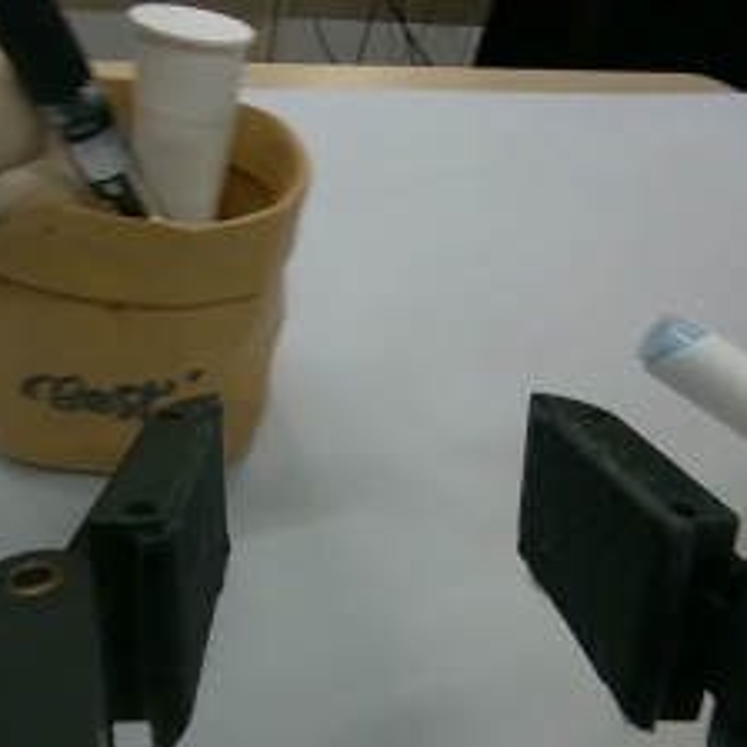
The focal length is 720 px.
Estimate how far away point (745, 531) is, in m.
0.215
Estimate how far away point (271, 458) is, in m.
0.205
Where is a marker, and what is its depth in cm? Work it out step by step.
Location: (35, 38)
Endpoints: (49, 120), (101, 91)
Size in the image = sqrt((101 - 49)^2 + (120 - 91)^2) = 60 px
Physical size ≈ 1.0 cm
Depth = focal length * physical size / size in the image = 720 * 1.0 / 60 = 12.0 cm
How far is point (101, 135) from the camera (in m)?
0.126
